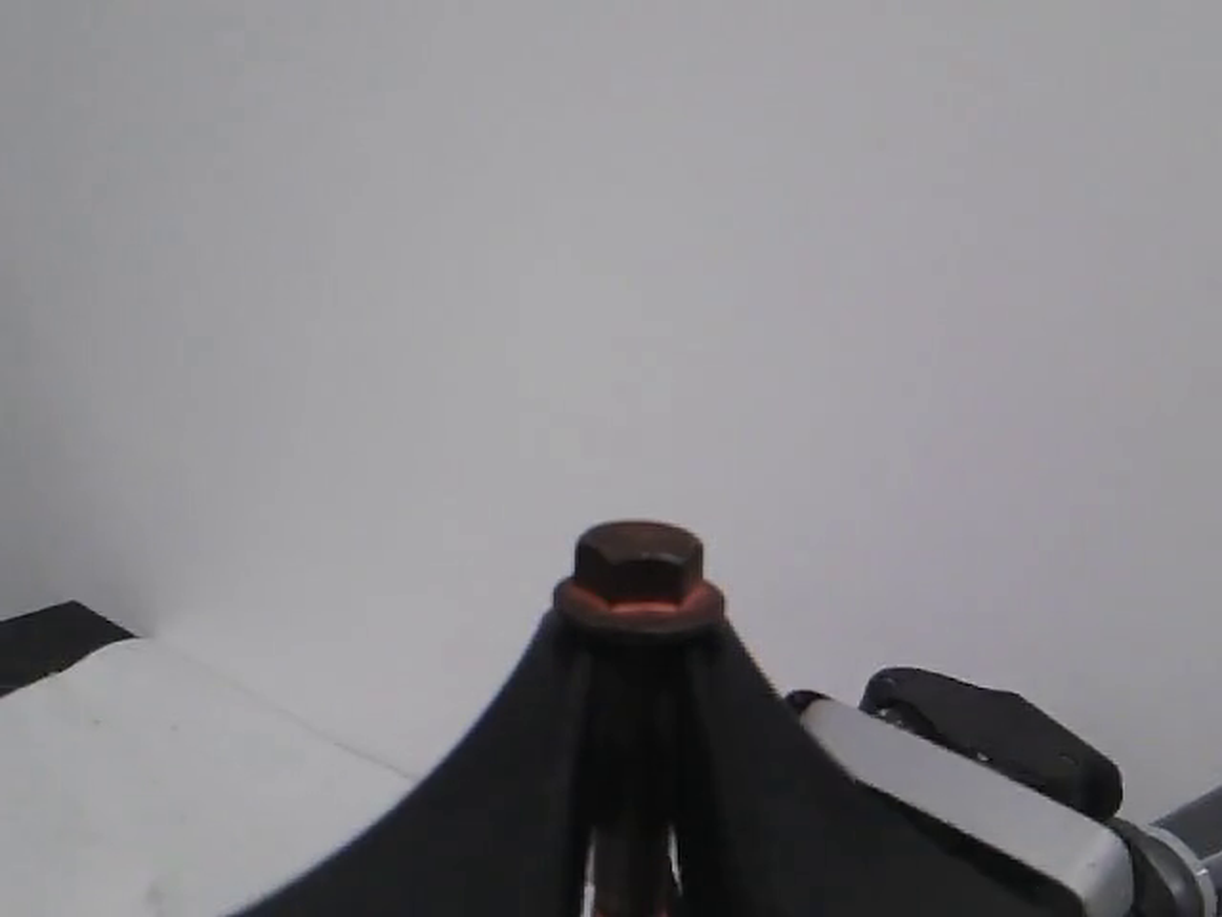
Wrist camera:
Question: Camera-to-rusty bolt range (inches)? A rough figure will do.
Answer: 4

